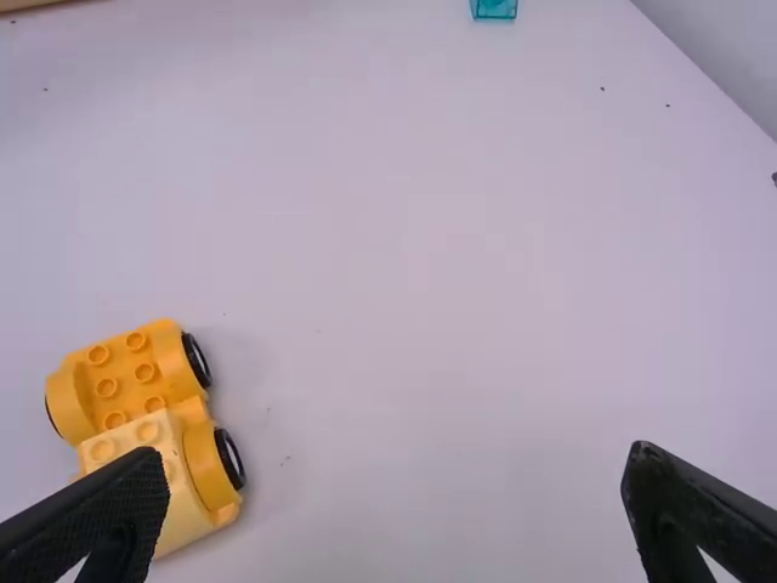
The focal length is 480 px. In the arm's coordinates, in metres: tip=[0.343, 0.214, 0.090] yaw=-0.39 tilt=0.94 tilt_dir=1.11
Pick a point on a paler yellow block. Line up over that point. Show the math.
Paler yellow block: pixel (183, 498)
Spot straight below the gripper: (370, 513)
Offset right in the picture ≈ -0.068 m
Offset up in the picture ≈ 0.002 m
Picture right, in the arm's axes = (cos(yaw), sin(yaw)) = (cos(-0.39), sin(-0.39)) = (0.925, -0.380)
Picture up, in the arm's axes = (-sin(yaw), cos(yaw)) = (0.380, 0.925)
Move = offset right · picture right + offset up · picture up = -0.068 · (0.925, -0.380) + 0.002 · (0.380, 0.925) = (-0.062, 0.028) m
Goal = tip + move = (0.343, 0.214) + (-0.062, 0.028) = (0.281, 0.242) m
Length of the move = √((-0.062)² + 0.028²) = 0.068 m
Lined up before the move (within 0.02 m)? 0.068 ≥ 0.02, so no
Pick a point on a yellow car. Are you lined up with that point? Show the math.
Yellow car: pixel (128, 378)
Spot straight below the gripper: (370, 513)
Offset right in the picture ≈ -0.105 m
Offset up in the picture ≈ 0.051 m
Picture right, in the arm's axes = (cos(yaw), sin(yaw)) = (cos(-0.39), sin(-0.39)) = (0.925, -0.380)
Picture up, in the arm's axes = (-sin(yaw), cos(yaw)) = (0.380, 0.925)
Move = offset right · picture right + offset up · picture up = -0.105 · (0.925, -0.380) + 0.051 · (0.380, 0.925) = (-0.078, 0.087) m
Goal = tip + move = (0.343, 0.214) + (-0.078, 0.087) = (0.265, 0.301) m
Length of the move = √((-0.078)² + 0.087²) = 0.117 m
Lined up (within 0.02 m)? 0.117 ≥ 0.02, so no
